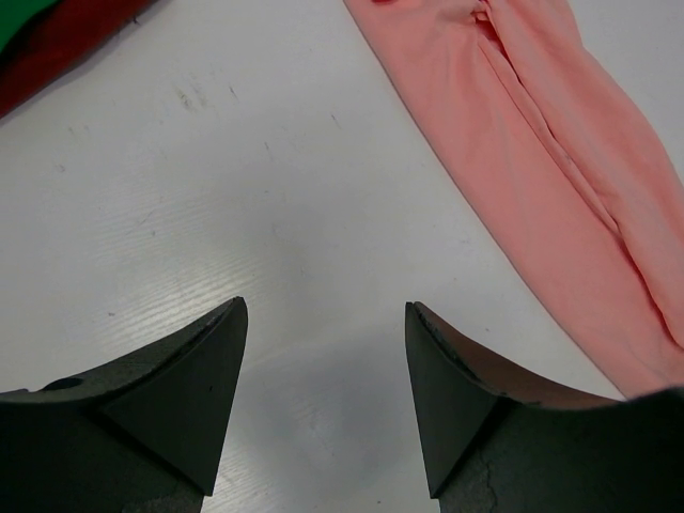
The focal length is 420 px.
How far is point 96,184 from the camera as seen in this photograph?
30.8 cm

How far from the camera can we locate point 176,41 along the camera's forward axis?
339 millimetres

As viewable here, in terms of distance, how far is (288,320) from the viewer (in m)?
0.32

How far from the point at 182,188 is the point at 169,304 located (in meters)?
0.09

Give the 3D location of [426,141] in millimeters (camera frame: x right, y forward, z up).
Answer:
(77, 370, 104)

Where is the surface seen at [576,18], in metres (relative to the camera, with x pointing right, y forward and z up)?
(0.245, 0.429, 0.250)

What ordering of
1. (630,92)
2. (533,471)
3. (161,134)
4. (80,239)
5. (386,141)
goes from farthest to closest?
(630,92) → (386,141) → (161,134) → (80,239) → (533,471)

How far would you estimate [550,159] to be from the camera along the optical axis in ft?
1.26

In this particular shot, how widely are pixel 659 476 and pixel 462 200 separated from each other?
347 millimetres

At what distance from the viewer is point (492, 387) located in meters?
0.07

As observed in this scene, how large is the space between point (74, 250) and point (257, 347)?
149 mm

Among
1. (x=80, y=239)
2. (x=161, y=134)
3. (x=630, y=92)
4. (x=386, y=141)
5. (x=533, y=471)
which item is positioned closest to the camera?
(x=533, y=471)

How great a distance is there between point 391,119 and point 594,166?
0.642 ft

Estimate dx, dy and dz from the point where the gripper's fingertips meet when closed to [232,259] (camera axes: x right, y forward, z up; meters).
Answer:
(-0.076, 0.170, 0.018)

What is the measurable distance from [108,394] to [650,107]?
54.2 centimetres

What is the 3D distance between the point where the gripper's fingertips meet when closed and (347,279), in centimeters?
18.6

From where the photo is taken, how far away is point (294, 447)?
0.30m

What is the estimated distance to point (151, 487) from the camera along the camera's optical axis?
7.8 centimetres

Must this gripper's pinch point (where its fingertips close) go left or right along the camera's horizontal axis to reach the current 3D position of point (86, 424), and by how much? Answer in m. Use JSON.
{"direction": "left", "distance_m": 0.030}

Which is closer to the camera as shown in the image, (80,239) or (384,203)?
(80,239)

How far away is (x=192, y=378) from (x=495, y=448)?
0.07 meters

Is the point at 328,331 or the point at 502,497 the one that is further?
the point at 328,331

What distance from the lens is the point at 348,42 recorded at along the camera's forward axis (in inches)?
14.58

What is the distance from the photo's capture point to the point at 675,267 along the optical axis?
0.40 metres

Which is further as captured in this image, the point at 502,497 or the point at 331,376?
the point at 331,376

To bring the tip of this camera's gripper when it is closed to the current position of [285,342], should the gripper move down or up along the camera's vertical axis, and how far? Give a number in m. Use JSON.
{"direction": "down", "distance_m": 0.045}

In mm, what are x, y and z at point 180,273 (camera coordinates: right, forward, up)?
(-119, 310, -10)
